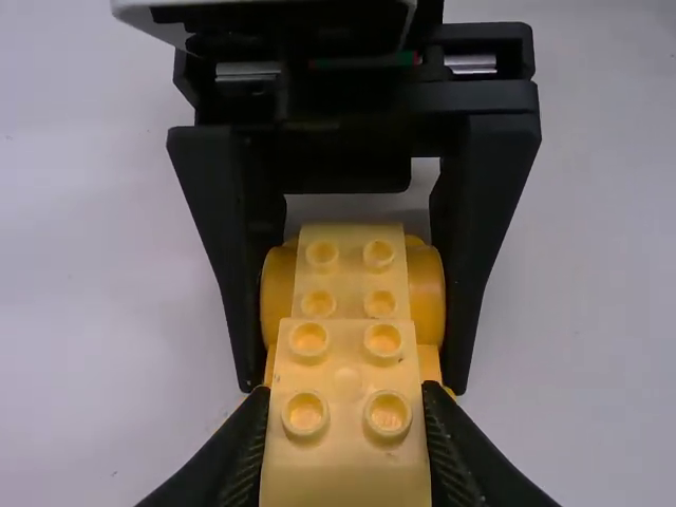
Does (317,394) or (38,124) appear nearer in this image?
(317,394)

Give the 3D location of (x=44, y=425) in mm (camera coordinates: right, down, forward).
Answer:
(-99, 55, 134)

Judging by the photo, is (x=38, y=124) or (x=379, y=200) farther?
(x=38, y=124)

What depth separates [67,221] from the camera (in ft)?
0.609

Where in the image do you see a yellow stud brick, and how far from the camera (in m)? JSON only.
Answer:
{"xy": [342, 465], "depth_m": 0.077}

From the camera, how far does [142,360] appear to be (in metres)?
0.146

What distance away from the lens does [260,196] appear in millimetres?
124

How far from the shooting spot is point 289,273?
0.123 m

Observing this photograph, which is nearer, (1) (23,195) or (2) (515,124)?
(2) (515,124)

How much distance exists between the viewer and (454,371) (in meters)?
0.128

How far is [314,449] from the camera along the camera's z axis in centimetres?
7.9

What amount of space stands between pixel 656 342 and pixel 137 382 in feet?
0.598

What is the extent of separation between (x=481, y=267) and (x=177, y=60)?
9.9cm

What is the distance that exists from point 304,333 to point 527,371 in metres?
0.086

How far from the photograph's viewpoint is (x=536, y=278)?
0.529ft

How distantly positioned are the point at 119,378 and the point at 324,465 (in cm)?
10.0

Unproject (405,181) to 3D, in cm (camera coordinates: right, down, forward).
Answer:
(2.2, -2.9, 15.8)

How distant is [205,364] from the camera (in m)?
0.144
